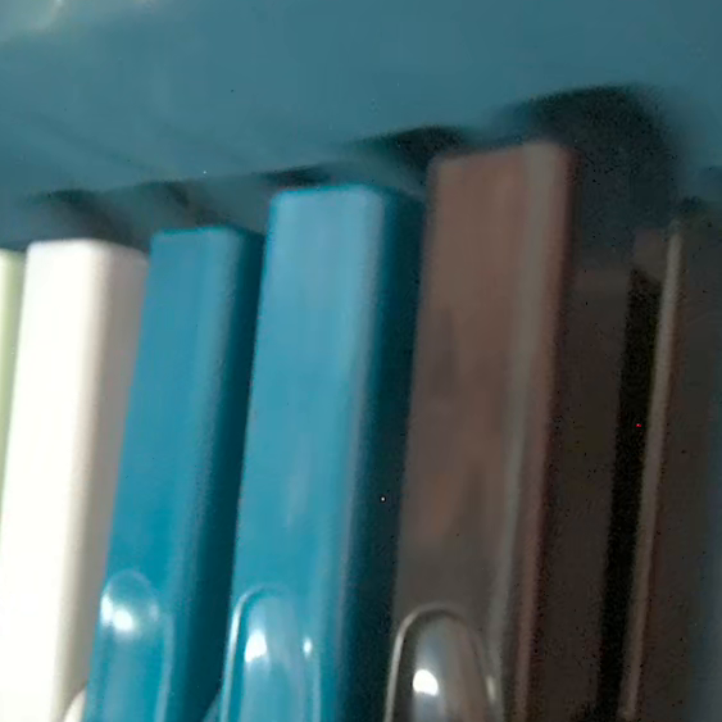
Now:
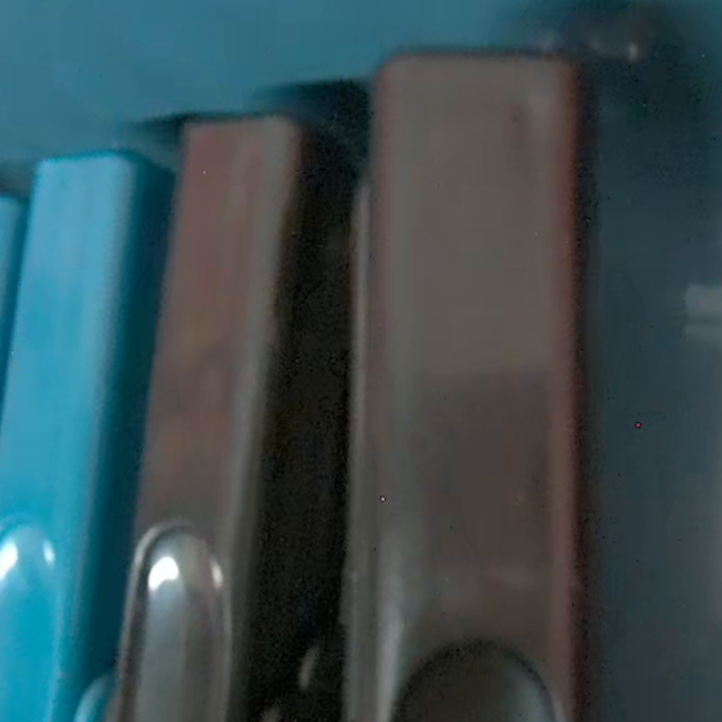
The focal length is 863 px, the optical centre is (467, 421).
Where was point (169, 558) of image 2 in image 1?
[435, 642]
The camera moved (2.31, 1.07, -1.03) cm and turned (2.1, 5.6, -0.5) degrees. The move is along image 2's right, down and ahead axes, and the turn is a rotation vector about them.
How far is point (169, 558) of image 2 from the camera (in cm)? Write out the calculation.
Match in image 1: (435, 642)
Lens distortion: small, but non-square pixels can throw off triangulation
Estimated depth ≈ 10.4 cm
